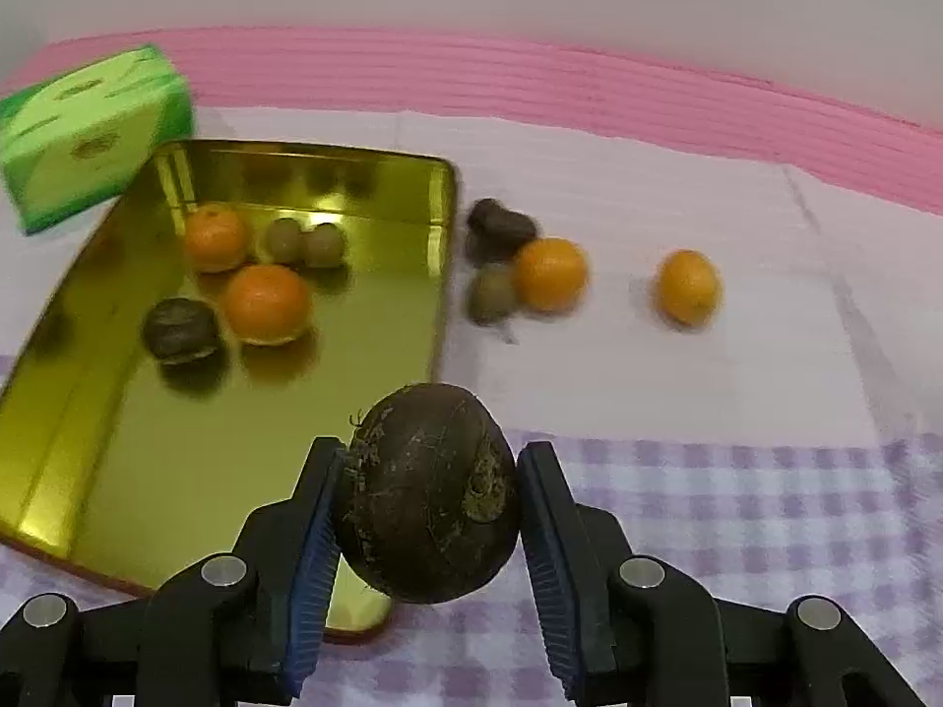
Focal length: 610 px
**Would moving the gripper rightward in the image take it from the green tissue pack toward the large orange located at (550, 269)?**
yes

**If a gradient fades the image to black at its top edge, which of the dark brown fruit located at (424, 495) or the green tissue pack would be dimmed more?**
the green tissue pack

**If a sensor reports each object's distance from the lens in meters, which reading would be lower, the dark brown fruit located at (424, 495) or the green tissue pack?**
the dark brown fruit

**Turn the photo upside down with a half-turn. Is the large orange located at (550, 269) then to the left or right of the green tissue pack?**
left

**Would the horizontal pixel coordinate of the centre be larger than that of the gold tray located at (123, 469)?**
yes

